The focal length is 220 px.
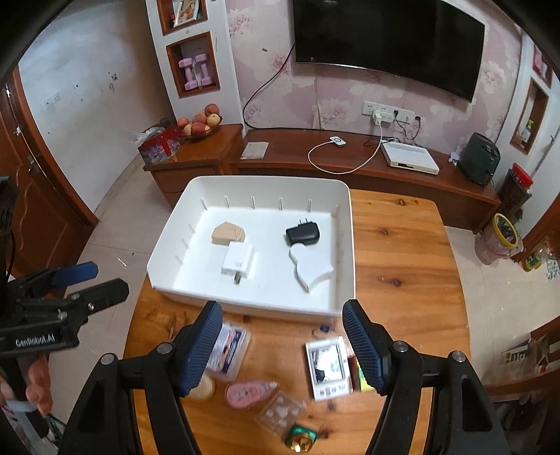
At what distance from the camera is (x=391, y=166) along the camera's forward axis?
960 millimetres

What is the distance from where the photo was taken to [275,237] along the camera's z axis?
1.338ft

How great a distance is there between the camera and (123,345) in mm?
866

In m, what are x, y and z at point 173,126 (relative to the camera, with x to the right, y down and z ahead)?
(-0.592, -0.656, 0.926)

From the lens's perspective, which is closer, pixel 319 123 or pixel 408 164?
pixel 408 164

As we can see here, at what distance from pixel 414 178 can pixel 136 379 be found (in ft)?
3.956

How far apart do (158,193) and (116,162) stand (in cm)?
75.9

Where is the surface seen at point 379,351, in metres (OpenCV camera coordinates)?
(0.038, 0.041, 0.071)

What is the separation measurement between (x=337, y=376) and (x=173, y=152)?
3.816ft

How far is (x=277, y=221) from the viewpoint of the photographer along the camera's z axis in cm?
42.9

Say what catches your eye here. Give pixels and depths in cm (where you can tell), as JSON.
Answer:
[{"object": "clear blister pack", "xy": [280, 410]}, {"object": "screen", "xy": [327, 366], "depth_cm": 26.0}]

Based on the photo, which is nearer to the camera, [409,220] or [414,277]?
[414,277]

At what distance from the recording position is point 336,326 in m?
0.313

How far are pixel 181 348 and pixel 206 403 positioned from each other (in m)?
0.275

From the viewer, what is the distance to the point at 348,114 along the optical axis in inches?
42.18

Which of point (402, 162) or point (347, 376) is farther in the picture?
point (402, 162)

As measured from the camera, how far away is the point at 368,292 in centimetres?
34.0

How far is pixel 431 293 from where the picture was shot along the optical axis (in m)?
0.326
